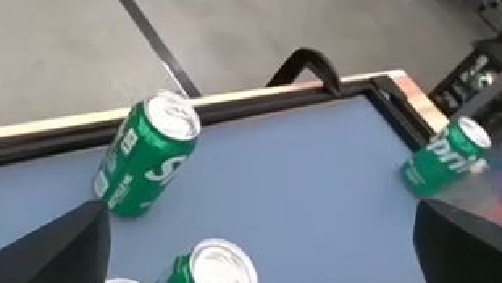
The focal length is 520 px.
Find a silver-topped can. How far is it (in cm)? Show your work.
Pixel: (150, 151)
Edges: (118, 132), (175, 174)
Apparent size = √((175 - 118)² + (174 - 132)²) = 71 px
Actual size ≈ 6.3 cm
Depth = focal length · actual size / apparent size = 520 · 6.3 / 71 = 46.1 cm
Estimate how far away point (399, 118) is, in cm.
86.0
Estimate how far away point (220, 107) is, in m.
0.66
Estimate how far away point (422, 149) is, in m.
0.75
